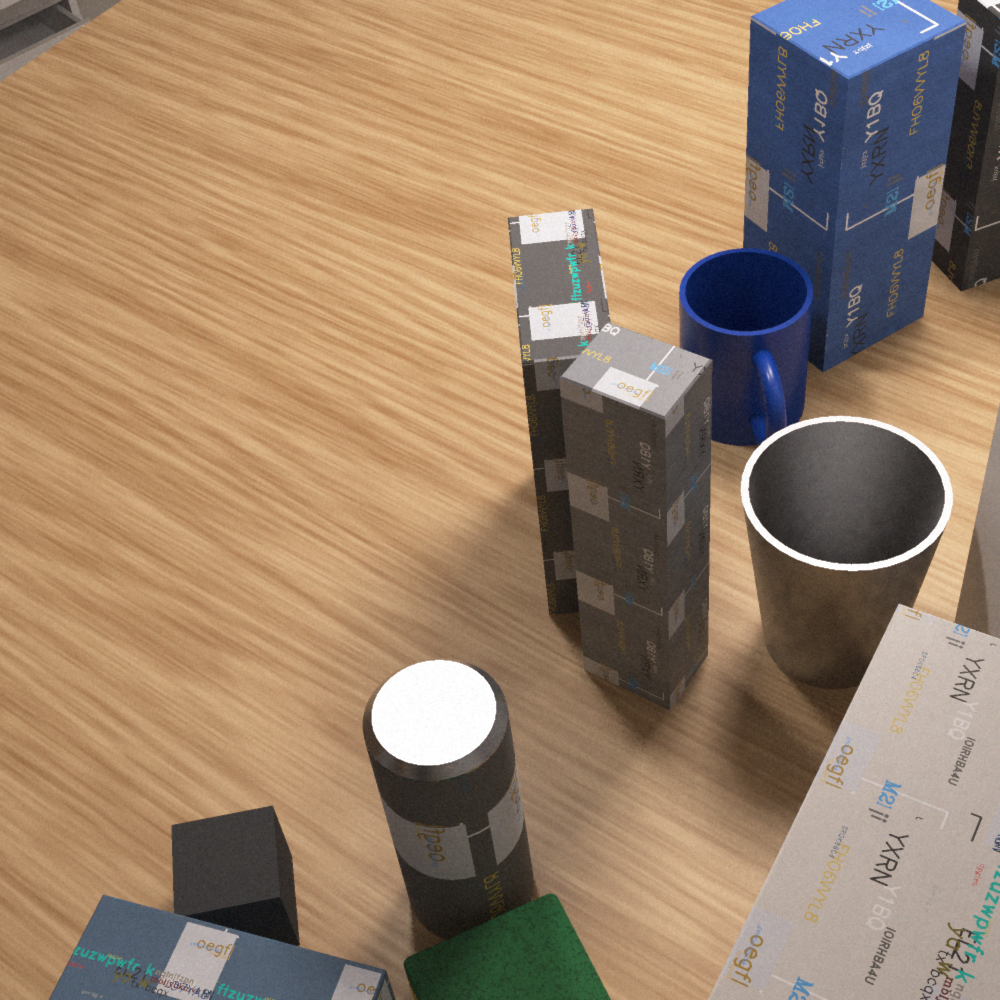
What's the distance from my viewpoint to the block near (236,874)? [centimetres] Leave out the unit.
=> 63.1
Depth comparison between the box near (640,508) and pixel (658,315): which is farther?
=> pixel (658,315)
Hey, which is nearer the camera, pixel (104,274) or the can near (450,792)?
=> can near (450,792)
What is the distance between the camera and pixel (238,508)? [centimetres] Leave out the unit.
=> 82.2
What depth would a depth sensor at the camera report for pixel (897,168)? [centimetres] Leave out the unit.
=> 77.4
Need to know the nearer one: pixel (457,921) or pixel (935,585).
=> pixel (457,921)
